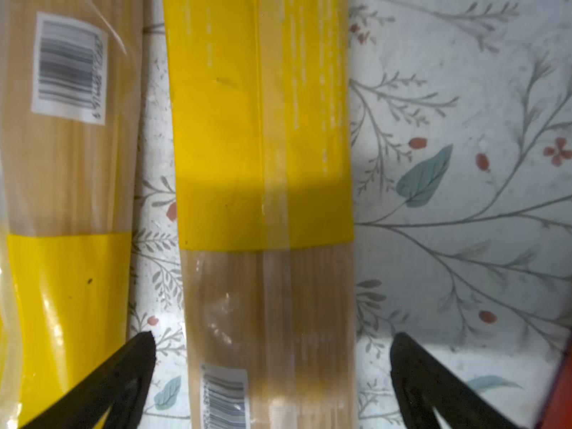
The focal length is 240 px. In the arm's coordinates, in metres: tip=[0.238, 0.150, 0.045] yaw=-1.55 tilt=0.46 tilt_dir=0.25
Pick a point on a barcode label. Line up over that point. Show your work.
Barcode label: pixel (71, 45)
Going straight down, the gripper lands at: (271, 341)
Error right in the picture ~ -0.082 m
Error up in the picture ~ 0.115 m
Picture right, in the arm's axes = (cos(yaw), sin(yaw)) = (cos(-1.55), sin(-1.55)) = (0.021, -1.000)
Picture up, in the arm's axes = (-sin(yaw), cos(yaw)) = (1.000, 0.021)
Move = error right * picture right + error up * picture up = -0.082 * (0.021, -1.000) + 0.115 * (1.000, 0.021) = (0.113, 0.084) m
New position = tip + move = (0.238, 0.150) + (0.113, 0.084) = (0.351, 0.234) m
Distance to move = sqrt(0.113**2 + 0.084**2) = 0.141 m
Lined up before the move (within 0.02 m)? 0.141 >= 0.02, so no
